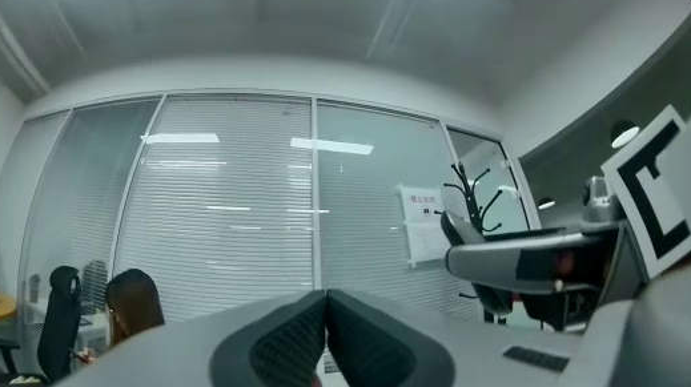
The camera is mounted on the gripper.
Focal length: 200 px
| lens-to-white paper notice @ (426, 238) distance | 42.4 inches |
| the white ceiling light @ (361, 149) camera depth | 48.4 inches |
